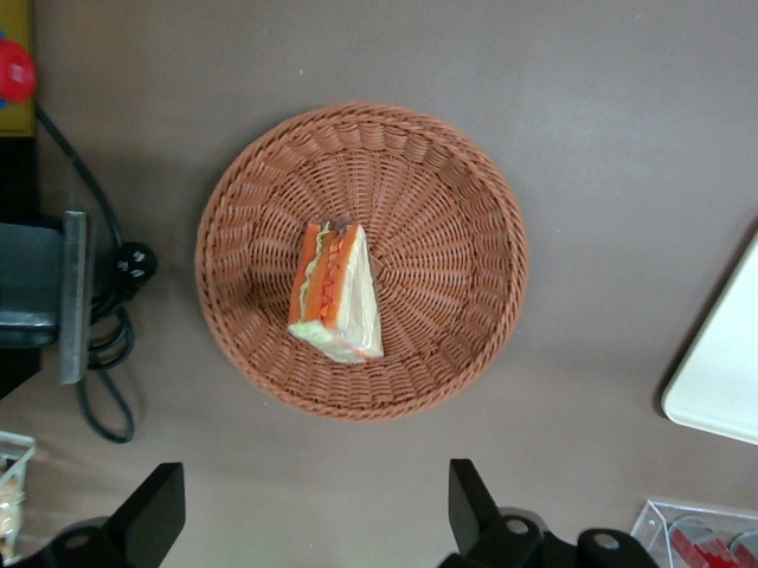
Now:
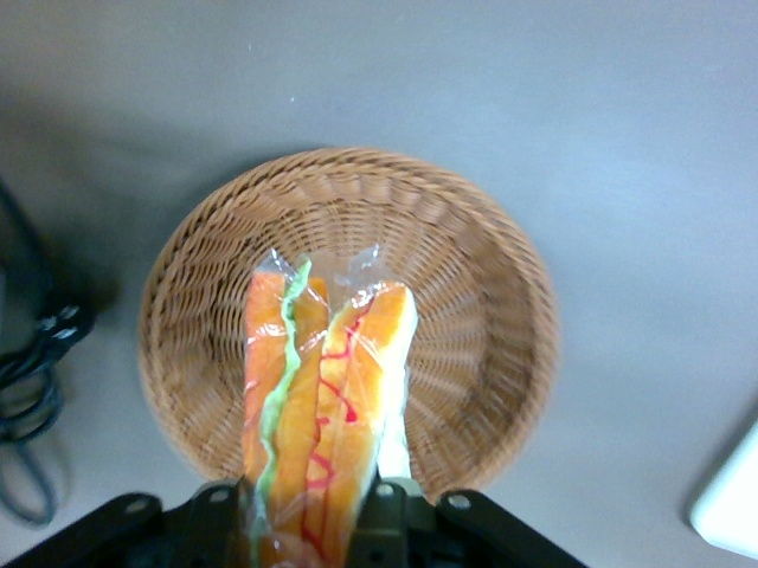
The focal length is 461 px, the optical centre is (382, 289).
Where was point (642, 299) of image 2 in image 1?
[600, 216]
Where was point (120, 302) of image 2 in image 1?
[175, 248]
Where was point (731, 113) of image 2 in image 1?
[655, 53]
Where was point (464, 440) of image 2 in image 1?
[461, 342]
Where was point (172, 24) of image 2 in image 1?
[203, 19]
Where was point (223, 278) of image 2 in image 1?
[257, 220]
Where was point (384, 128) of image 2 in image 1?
[375, 89]
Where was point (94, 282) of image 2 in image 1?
[154, 233]
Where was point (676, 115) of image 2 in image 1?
[611, 58]
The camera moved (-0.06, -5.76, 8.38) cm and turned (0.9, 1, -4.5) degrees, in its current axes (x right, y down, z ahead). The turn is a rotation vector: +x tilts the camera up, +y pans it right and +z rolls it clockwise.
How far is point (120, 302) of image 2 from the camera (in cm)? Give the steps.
In image 1: (175, 248)
Lens distortion: small
Corrected for the turn = (175, 248) rotated by (-0.9, -1, 4.5) degrees = (169, 238)
Shift in y = 238 − 302 = -64 px
Pixels from centre = 238 − 289 = -51 px
Depth = (focal length × move down − pixels from centre × move ahead) / shift = (461 × (-5.76) − (-51) × 8.38) / (-64) = (-2655.36 − (-427.38)) / (-64) = -2227.98 / (-64) = 34.8 cm
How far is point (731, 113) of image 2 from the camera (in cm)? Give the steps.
In image 1: (655, 53)
Lens distortion: small
Corrected for the turn = (655, 53) rotated by (-0.9, -1, 4.5) degrees = (659, 86)
Shift in x = 659 − 731 = -72 px
Pixels from centre = 659 − 382 = 277 px
Depth = (focal length × move right − pixels from centre × move ahead) / shift = (461 × (-0.06) − 277 × 8.38) / (-72) = (-27.66 − 2321.26) / (-72) = -2348.92 / (-72) = 32.6 cm
